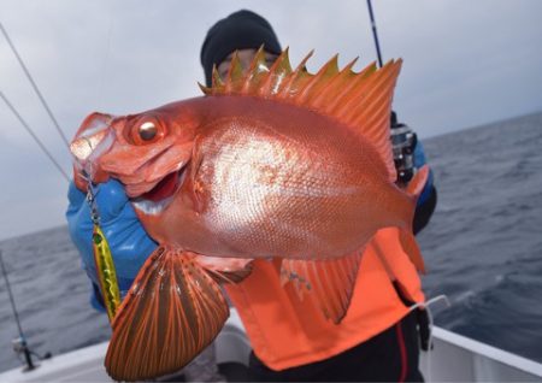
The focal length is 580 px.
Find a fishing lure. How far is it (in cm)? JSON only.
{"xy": [104, 260], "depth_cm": 47.1}
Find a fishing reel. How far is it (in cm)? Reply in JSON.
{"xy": [402, 149], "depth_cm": 82.2}
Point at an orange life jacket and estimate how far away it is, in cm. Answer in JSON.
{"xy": [306, 324], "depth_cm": 84.5}
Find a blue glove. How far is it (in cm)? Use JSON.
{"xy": [113, 231], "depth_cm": 60.0}
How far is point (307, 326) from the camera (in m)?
0.84
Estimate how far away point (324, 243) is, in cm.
49.0
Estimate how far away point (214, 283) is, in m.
0.47
